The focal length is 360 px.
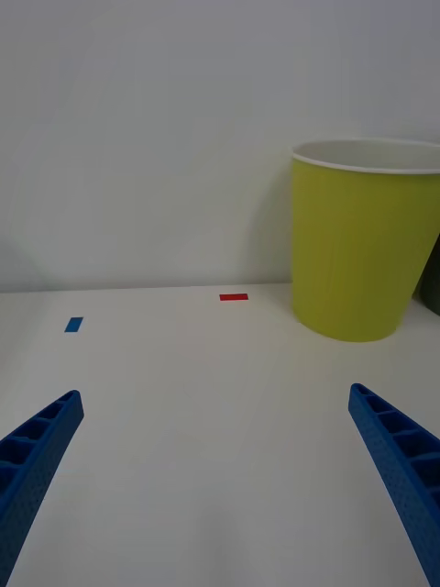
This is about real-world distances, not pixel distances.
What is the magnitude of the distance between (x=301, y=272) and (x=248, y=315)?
105 millimetres

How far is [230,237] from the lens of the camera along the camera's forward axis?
1.928ft

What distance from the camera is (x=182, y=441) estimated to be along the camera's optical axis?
1.135 ft

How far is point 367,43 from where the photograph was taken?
46.5 cm

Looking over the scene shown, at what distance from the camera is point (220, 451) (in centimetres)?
33.7

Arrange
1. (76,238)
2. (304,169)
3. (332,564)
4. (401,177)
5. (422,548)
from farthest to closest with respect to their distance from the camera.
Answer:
(76,238), (304,169), (401,177), (332,564), (422,548)

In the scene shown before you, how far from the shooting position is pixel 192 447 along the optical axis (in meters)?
0.341

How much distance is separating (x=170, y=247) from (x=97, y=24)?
0.997 ft

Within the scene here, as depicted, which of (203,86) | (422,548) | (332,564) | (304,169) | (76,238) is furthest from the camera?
(76,238)

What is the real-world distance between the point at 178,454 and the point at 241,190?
38.2 centimetres

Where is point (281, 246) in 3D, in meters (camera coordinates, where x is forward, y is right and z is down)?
(0.603, 0.106, -0.082)

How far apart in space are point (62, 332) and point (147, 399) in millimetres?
188

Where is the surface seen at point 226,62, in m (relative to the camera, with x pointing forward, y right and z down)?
(0.464, 0.011, -0.302)

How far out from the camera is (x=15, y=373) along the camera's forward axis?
1.392 feet

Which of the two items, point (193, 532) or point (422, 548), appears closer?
point (422, 548)

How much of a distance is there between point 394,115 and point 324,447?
459mm

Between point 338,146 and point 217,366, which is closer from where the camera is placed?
point 217,366

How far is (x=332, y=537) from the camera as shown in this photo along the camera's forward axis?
0.888ft

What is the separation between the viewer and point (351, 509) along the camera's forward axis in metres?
0.288

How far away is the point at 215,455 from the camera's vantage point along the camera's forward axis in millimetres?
334

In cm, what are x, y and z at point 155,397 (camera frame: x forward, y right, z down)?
(39.4, -6.9, 11.2)

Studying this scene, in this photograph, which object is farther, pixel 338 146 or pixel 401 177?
pixel 338 146

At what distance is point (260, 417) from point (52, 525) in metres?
0.203
